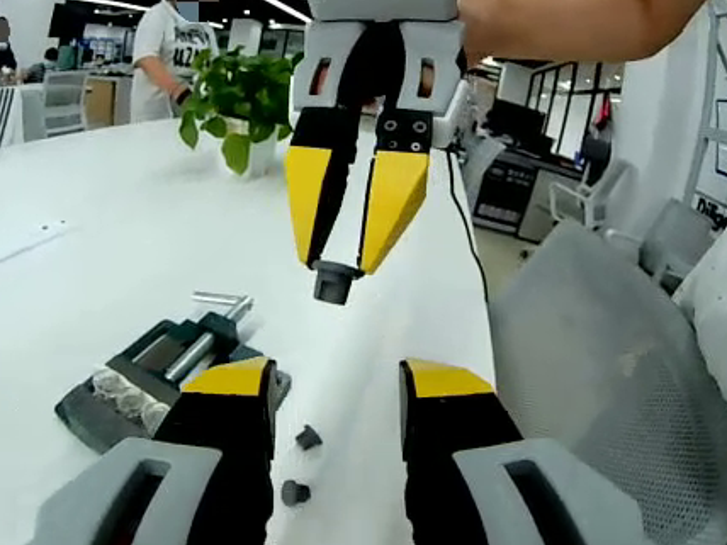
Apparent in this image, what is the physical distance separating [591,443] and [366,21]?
0.333 m

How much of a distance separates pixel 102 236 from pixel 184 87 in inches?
45.49

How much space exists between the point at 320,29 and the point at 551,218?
3.100m

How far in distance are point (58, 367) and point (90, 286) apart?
0.129 metres

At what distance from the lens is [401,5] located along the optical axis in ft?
0.450

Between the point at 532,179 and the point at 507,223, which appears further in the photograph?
the point at 507,223

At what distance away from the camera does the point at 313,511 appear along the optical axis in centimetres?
19.9

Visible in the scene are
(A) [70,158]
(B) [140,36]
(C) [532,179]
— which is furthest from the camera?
(C) [532,179]

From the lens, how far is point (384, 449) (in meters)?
0.258

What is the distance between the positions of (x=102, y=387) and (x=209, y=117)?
0.654 m

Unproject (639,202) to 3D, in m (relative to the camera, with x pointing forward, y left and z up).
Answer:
(1.726, -1.737, 0.327)

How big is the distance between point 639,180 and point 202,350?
8.233ft

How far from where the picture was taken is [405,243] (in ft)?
2.016

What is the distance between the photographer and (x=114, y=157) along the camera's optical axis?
686 millimetres

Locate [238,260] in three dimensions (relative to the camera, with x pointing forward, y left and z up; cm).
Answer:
(44.9, 16.2, 1.3)

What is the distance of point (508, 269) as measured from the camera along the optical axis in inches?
91.39

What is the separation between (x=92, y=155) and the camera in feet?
2.184

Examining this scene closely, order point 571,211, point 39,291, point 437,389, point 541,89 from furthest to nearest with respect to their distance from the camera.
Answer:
point 541,89, point 571,211, point 39,291, point 437,389

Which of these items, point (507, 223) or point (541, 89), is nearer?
point (507, 223)

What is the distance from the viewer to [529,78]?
5.314 meters

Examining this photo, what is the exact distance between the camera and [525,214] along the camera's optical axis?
2865 millimetres

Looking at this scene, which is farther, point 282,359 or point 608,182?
point 608,182

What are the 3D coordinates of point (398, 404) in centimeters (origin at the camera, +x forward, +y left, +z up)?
(30.3, -3.2, -11.8)
